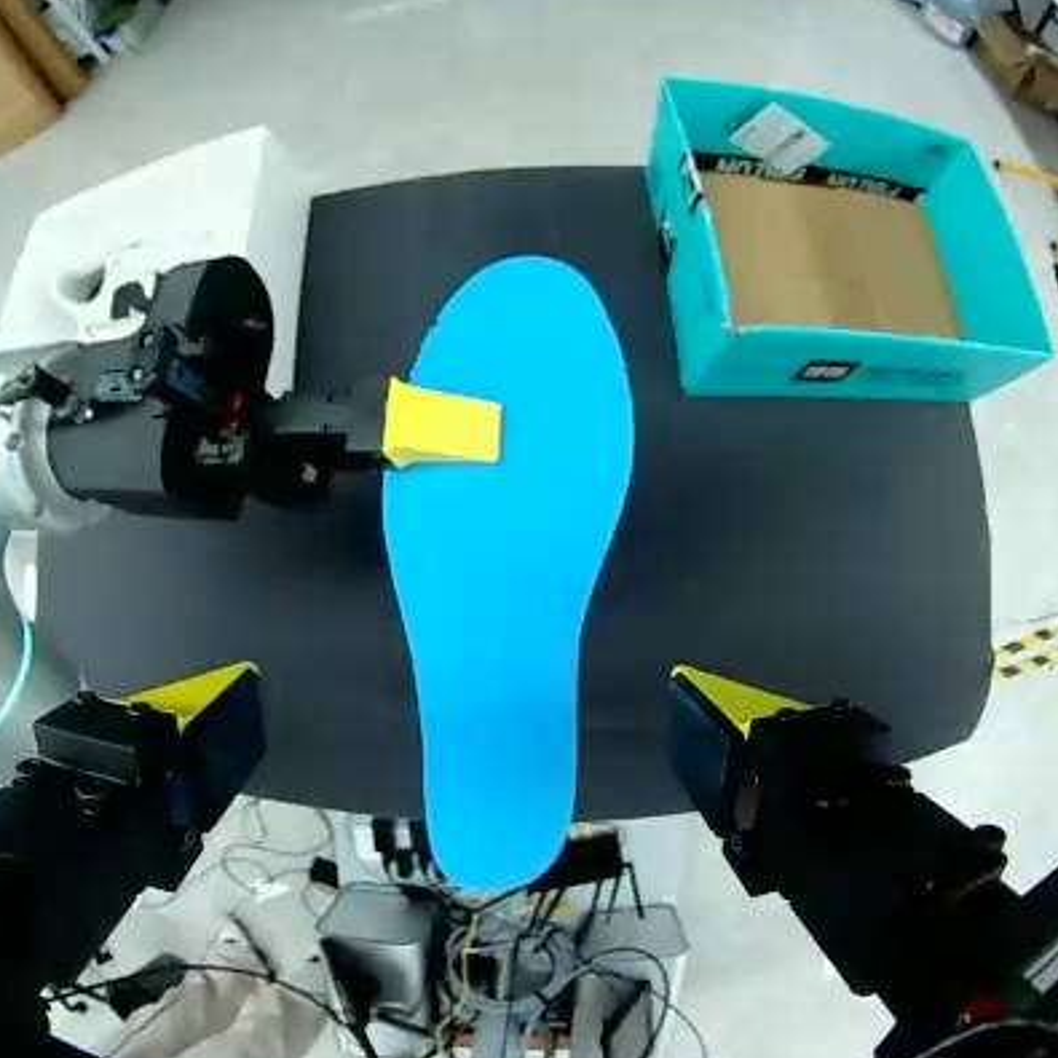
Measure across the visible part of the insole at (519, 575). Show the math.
Real size ~ 7.1 cm
Edges: (390, 553), (593, 588)
Size in the image = sqrt((593 - 390)**2 + (588 - 553)**2) = 206 px
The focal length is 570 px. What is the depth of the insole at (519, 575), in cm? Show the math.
Depth = focal length * real size / size in the image = 570 * 7.1 / 206 = 19.6 cm
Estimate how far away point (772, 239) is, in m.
0.534
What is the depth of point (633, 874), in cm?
100.7
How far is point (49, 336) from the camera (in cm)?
57.6
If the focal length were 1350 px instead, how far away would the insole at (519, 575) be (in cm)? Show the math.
Depth = focal length * real size / size in the image = 1350 * 7.1 / 206 = 46.5 cm
